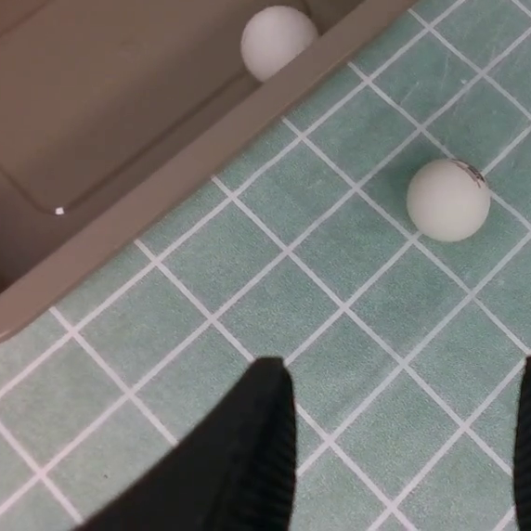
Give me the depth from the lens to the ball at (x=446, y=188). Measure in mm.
378 millimeters.

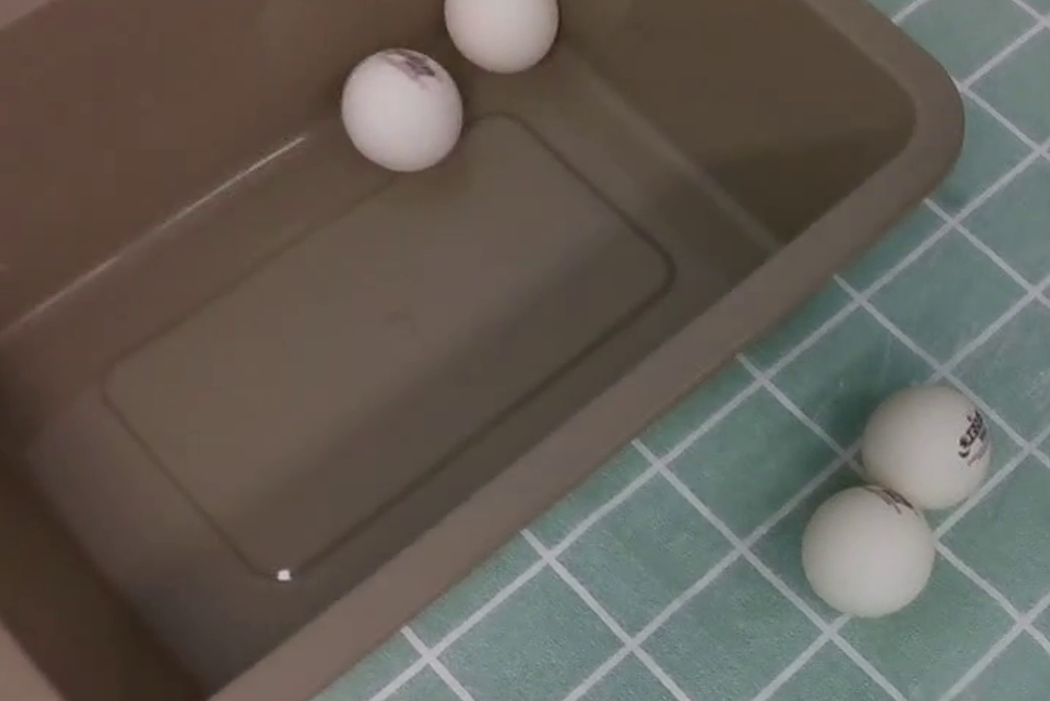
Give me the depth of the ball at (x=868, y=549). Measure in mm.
382 millimeters.

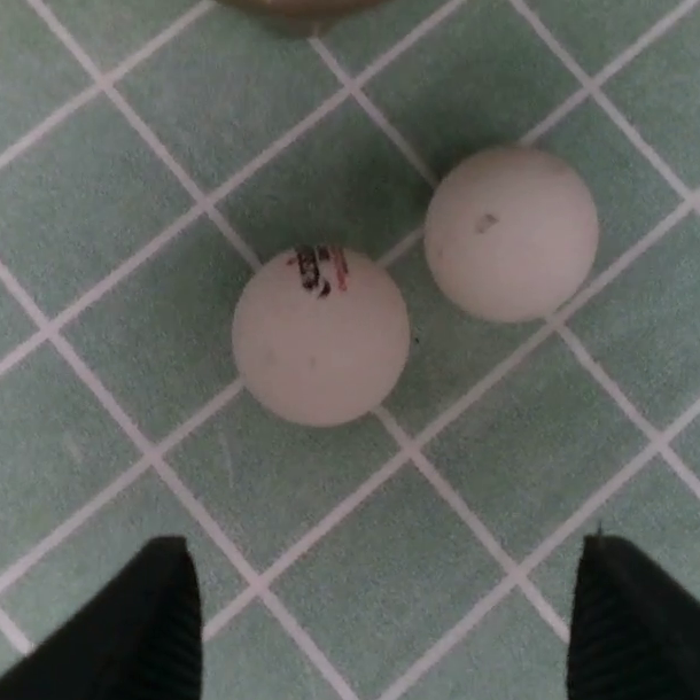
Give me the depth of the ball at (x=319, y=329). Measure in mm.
212 millimeters.

